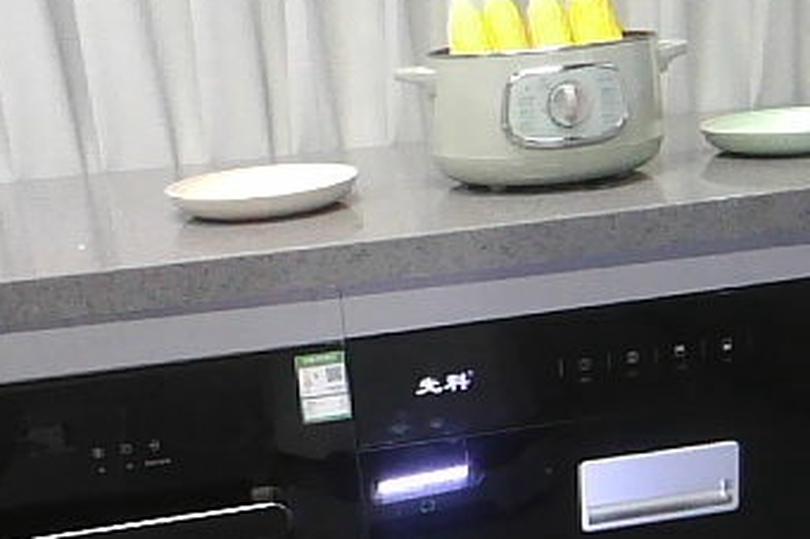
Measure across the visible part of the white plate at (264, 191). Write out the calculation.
Physical span ~ 17.6 cm
Edges: (172, 199), (352, 184)
Span in pixels = sqrt((352 - 172)**2 + (199 - 184)**2) = 181 px
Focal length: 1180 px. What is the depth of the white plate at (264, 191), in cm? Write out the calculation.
Distance from the camera = focal length * physical span / span in pixels = 1180 * 17.6 / 181 = 114.7 cm
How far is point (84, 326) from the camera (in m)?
1.017
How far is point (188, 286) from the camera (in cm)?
101.7
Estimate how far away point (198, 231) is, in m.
1.127
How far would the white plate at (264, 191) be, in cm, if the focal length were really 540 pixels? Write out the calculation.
Distance from the camera = focal length * physical span / span in pixels = 540 * 17.6 / 181 = 52.5 cm
